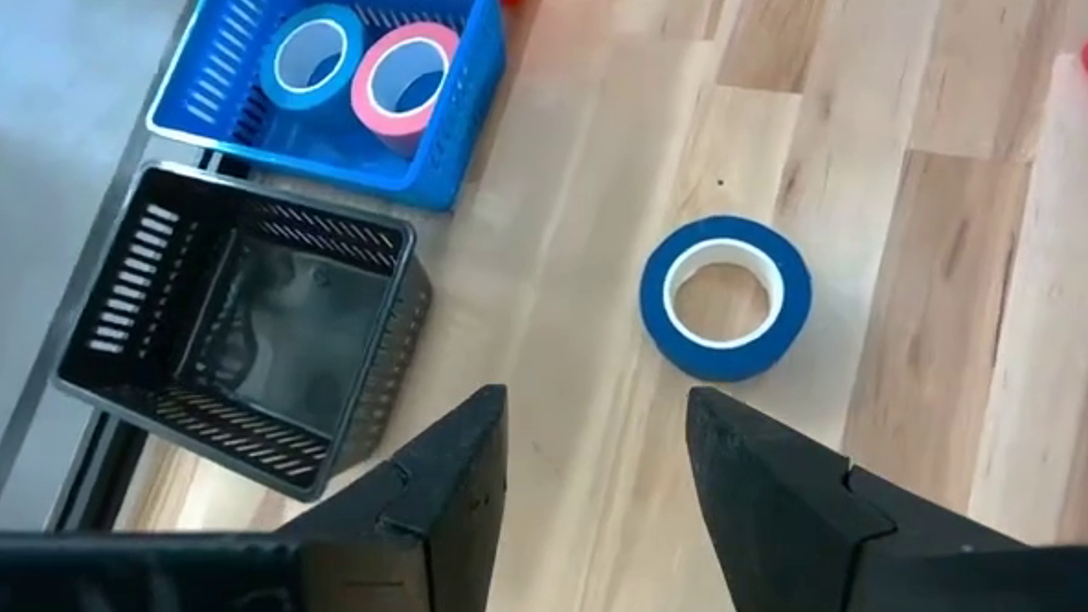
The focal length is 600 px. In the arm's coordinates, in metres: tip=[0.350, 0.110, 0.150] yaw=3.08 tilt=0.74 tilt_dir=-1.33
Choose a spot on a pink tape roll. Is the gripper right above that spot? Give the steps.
Pink tape roll: at (412, 52)
Spot straight below the gripper: (665, 485)
Gap right in the picture ~ -0.103 m
Gap up in the picture ~ 0.203 m
Picture right, in the arm's axes = (cos(yaw), sin(yaw)) = (cos(3.08), sin(3.08)) = (-0.998, 0.062)
Picture up, in the arm's axes = (-sin(yaw), cos(yaw)) = (-0.062, -0.998)
Move = gap right * picture right + gap up * picture up = -0.103 * (-0.998, 0.062) + 0.203 * (-0.062, -0.998) = (0.090, -0.209) m
Goal = tip + move = (0.350, 0.110) + (0.090, -0.209) = (0.440, -0.099) m
Distance to move = sqrt(0.090**2 + (-0.209)**2) = 0.228 m
Lined up (within 0.02 m)? 0.228 >= 0.02, so no
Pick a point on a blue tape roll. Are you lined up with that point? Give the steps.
Blue tape roll: at (721, 239)
Spot straight below the gripper: (665, 485)
Gap right in the picture ~ 0.031 m
Gap up in the picture ~ 0.088 m
Picture right, in the arm's axes = (cos(yaw), sin(yaw)) = (cos(3.08), sin(3.08)) = (-0.998, 0.062)
Picture up, in the arm's axes = (-sin(yaw), cos(yaw)) = (-0.062, -0.998)
Move = gap right * picture right + gap up * picture up = 0.031 * (-0.998, 0.062) + 0.088 * (-0.062, -0.998) = (-0.036, -0.086) m
Goal = tip + move = (0.350, 0.110) + (-0.036, -0.086) = (0.314, 0.024) m
Distance to move = sqrt((-0.036)**2 + (-0.086)**2) = 0.093 m
Lined up (within 0.02 m)? 0.093 >= 0.02, so no
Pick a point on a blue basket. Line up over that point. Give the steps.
Blue basket: at (212, 113)
Spot straight below the gripper: (665, 485)
Gap right in the picture ~ -0.209 m
Gap up in the picture ~ 0.183 m
Picture right, in the arm's axes = (cos(yaw), sin(yaw)) = (cos(3.08), sin(3.08)) = (-0.998, 0.062)
Picture up, in the arm's axes = (-sin(yaw), cos(yaw)) = (-0.062, -0.998)
Move = gap right * picture right + gap up * picture up = -0.209 * (-0.998, 0.062) + 0.183 * (-0.062, -0.998) = (0.197, -0.196) m
Goal = tip + move = (0.350, 0.110) + (0.197, -0.196) = (0.547, -0.086) m
Distance to move = sqrt(0.197**2 + (-0.196)**2) = 0.278 m
Lined up already (within 0.02 m)? 0.278 >= 0.02, so no
